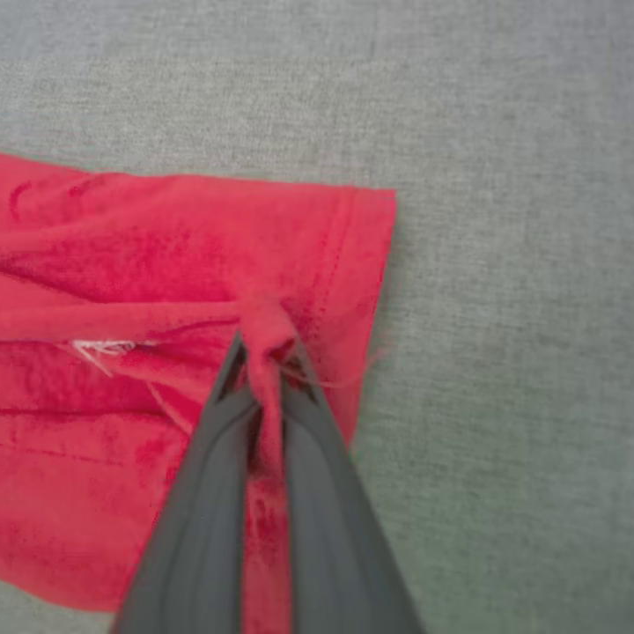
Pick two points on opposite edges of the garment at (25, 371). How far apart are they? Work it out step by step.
Real size ≈ 15.1 cm
Opposite edges: (3, 578), (47, 166)
Size in the image = √((47 − 3)² + (578 − 166)²) = 414 px
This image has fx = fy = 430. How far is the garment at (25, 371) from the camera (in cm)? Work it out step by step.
Distance = focal length × real size ÷ size in the image = 430 × 15.1 ÷ 414 = 15.7 cm
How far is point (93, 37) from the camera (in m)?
0.182
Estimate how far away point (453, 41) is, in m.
0.143
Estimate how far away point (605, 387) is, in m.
0.113
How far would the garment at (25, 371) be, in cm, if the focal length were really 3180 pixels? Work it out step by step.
Distance = focal length × real size ÷ size in the image = 3180 × 15.1 ÷ 414 = 116.0 cm
